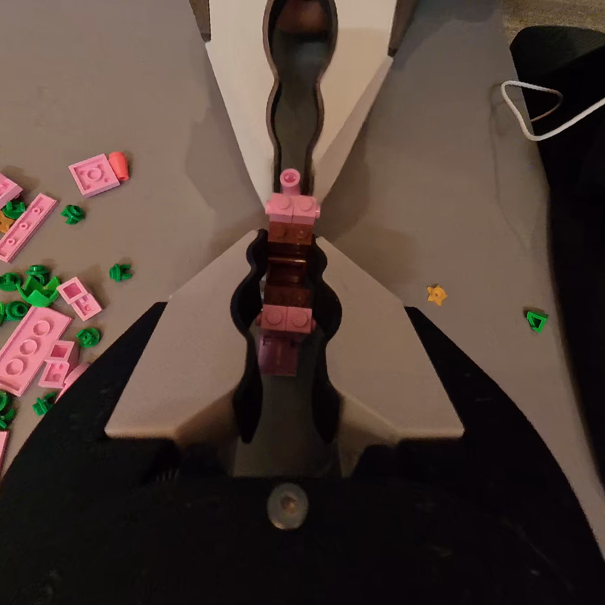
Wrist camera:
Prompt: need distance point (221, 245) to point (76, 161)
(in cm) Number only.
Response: 7.8

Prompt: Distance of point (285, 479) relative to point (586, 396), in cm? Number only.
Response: 17.8

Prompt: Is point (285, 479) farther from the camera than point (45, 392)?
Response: no

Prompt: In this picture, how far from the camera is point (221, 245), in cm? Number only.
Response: 15.8

